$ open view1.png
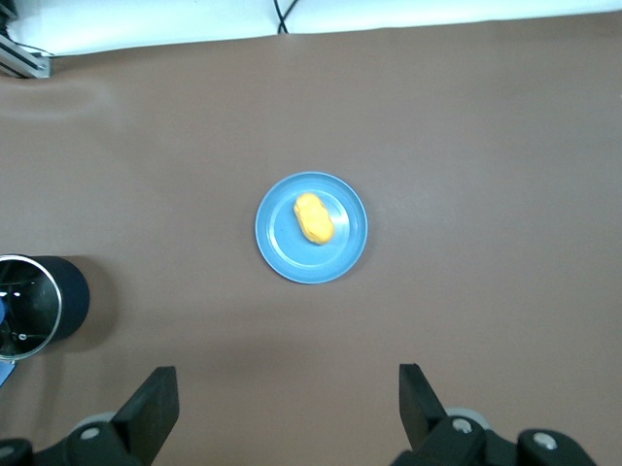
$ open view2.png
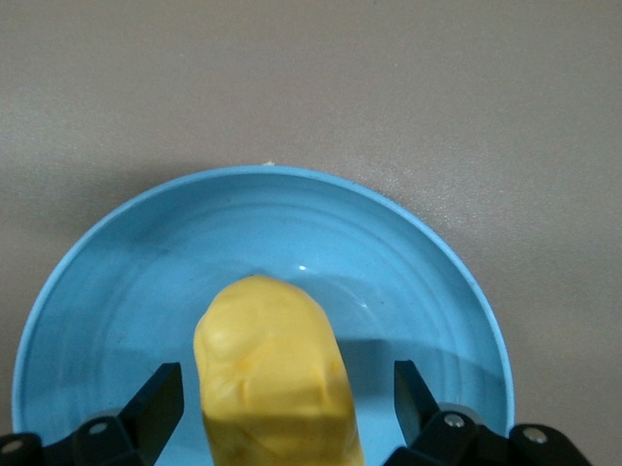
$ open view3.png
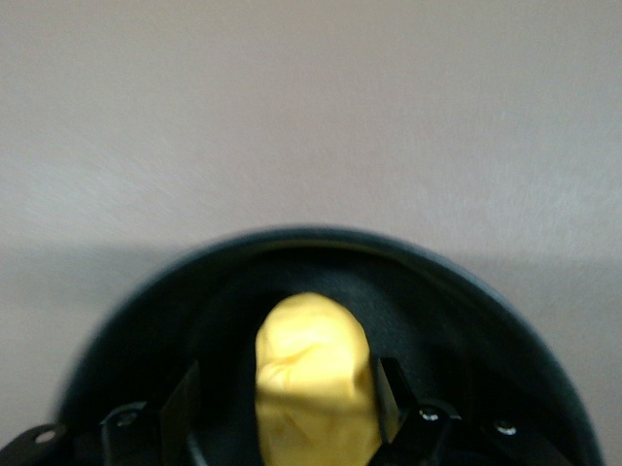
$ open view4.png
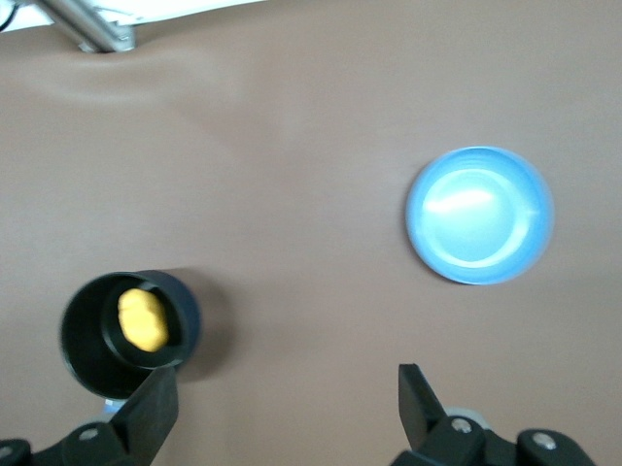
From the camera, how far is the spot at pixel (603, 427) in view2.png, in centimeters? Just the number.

16.8

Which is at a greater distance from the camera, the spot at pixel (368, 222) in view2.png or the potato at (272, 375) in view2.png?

spot at pixel (368, 222) in view2.png

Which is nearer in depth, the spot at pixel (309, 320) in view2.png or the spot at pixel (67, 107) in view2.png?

spot at pixel (309, 320) in view2.png

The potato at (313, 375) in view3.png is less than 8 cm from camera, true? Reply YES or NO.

NO

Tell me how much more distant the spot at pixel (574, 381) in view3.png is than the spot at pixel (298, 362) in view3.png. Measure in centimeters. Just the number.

3.9

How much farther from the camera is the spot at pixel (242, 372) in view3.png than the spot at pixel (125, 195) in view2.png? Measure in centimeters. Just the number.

3.2

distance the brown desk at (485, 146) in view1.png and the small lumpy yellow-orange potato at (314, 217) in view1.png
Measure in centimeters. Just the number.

34.3

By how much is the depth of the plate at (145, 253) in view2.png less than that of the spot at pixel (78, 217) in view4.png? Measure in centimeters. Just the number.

42.1

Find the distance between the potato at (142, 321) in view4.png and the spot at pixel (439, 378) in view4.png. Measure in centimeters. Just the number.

43.8

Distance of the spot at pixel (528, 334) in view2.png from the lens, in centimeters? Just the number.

16.5

